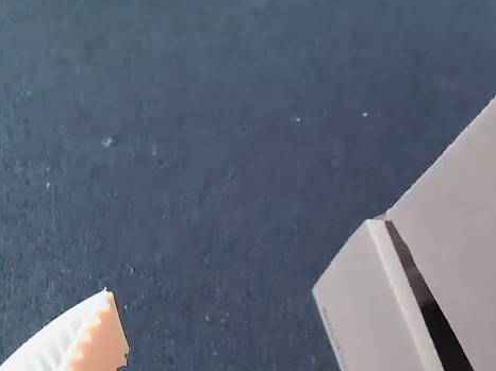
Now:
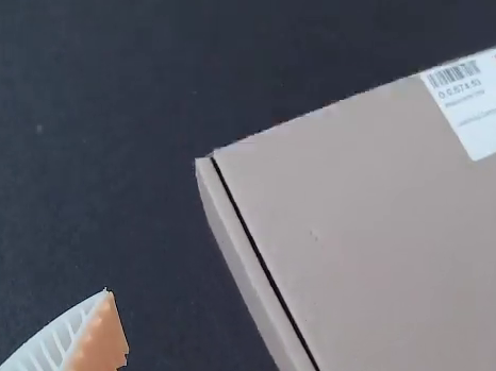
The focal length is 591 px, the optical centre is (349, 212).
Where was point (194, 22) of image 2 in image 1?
[301, 46]
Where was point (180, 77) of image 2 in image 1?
[282, 106]
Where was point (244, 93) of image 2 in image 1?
[356, 139]
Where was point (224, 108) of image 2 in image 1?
[332, 153]
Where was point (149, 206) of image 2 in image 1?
[234, 257]
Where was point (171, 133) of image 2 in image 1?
[268, 172]
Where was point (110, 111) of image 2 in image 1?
[192, 131]
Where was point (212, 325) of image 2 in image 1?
out of view
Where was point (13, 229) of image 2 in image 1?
[51, 255]
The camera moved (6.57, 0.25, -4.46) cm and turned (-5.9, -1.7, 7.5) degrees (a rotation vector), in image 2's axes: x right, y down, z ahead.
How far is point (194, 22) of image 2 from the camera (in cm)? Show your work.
In image 1: (301, 46)
Lens distortion: too large to triangulate
Depth by eye ≈ 33.4 cm
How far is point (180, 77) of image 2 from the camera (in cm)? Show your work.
In image 1: (282, 106)
Lens distortion: too large to triangulate
Depth by eye ≈ 32.3 cm
